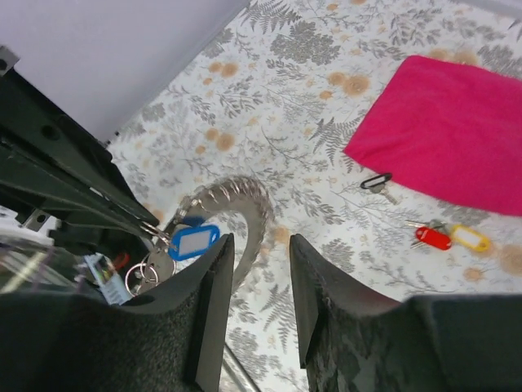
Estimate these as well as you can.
If a cloth were dragged sideways across the view toward the left, which would be the final one it met, the yellow tag located at 462,234 or the blue tag located at 191,242?
(A) the blue tag
(B) the yellow tag
=> A
If someone pokes the right side of the yellow tag located at 462,234 from the camera's perspective, does it slide farther or closer with respect to the blue tag located at 191,242?
(A) closer
(B) farther
=> A
After spinning the image half a turn, is the red tag located at 432,237 on the left-hand side?
(A) yes
(B) no
=> A
